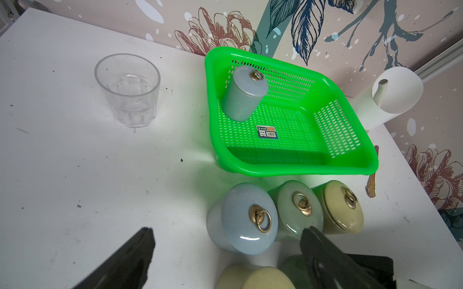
Which one is the hand closer to, the bright green basket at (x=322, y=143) or the sage-green canister at (x=298, y=205)?
The sage-green canister

Need the left-right offset of the pale blue-grey tea canister at (x=241, y=221) wrt the fingertips.
Right: 15 mm

What's the approach distance from the fingertips to the pale blue-grey tea canister at (x=241, y=221)?
66 mm

